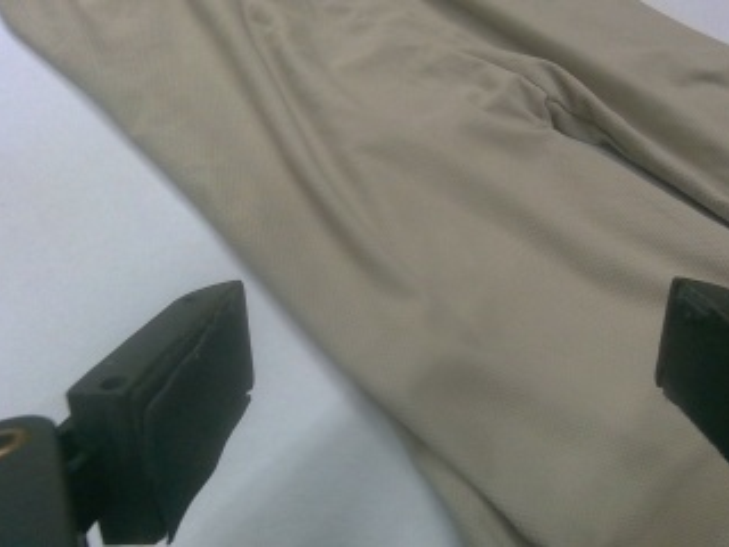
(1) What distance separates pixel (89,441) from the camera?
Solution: Approx. 64 millimetres.
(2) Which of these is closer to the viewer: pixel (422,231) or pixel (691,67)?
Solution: Pixel (422,231).
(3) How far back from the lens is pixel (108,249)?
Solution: Approx. 174 millimetres.
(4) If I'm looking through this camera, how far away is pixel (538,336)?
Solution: Approx. 158 millimetres.
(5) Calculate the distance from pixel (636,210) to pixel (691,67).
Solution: Approx. 130 millimetres.
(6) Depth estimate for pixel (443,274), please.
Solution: Approx. 171 millimetres.
